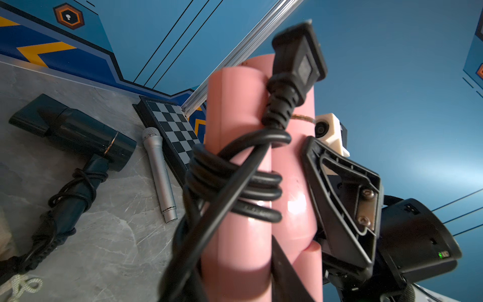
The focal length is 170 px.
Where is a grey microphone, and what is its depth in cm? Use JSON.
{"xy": [151, 136], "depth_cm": 43.1}
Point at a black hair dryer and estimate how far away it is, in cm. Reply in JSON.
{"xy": [46, 117], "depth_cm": 26.3}
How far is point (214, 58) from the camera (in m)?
0.653
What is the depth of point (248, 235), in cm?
6.6
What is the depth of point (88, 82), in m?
0.423
